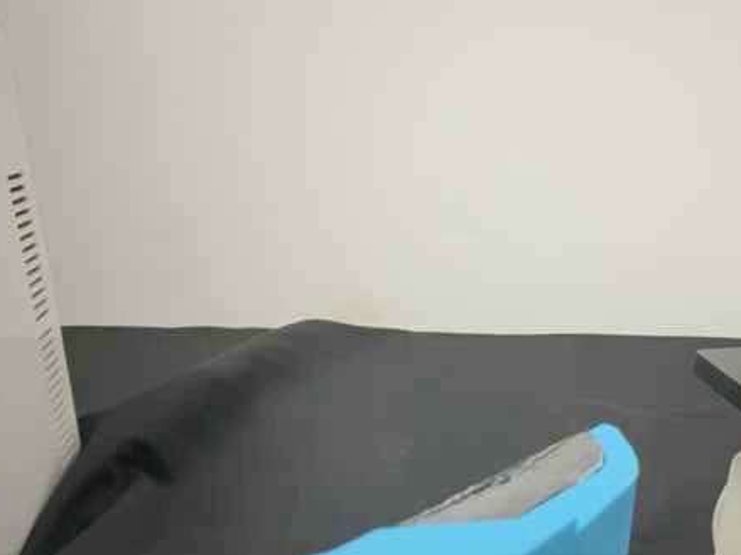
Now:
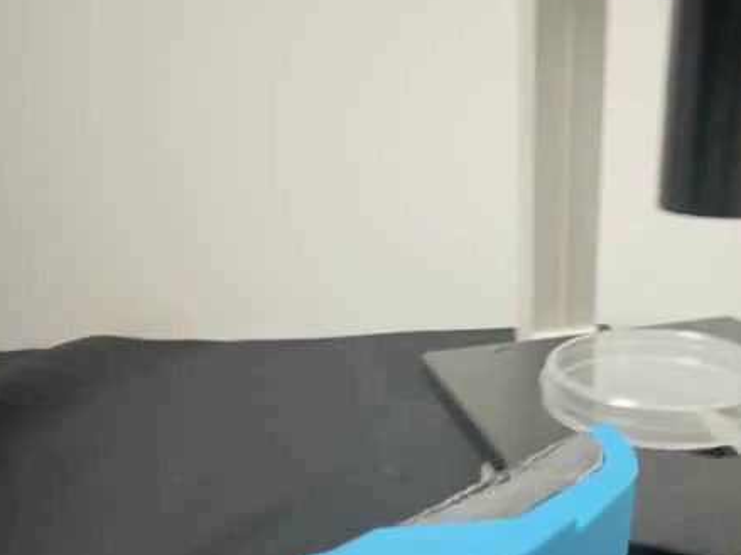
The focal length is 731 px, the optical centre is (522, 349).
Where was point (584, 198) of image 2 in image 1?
out of view
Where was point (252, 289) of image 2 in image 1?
[446, 286]
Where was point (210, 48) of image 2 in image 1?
[431, 64]
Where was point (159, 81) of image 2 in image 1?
[385, 95]
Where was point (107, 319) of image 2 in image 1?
[320, 307]
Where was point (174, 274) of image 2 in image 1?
[381, 269]
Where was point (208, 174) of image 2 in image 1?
[418, 180]
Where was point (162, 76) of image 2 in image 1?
[388, 90]
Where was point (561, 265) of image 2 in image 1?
out of view
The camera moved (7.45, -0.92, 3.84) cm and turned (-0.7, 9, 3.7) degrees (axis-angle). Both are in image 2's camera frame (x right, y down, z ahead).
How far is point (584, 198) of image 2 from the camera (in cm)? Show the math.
Same point in image 1: out of view, so can't triangulate
Depth by eye ≈ 38.8 cm
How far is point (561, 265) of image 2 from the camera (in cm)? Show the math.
Same point in image 1: out of view, so can't triangulate
Depth by eye ≈ 39.5 cm
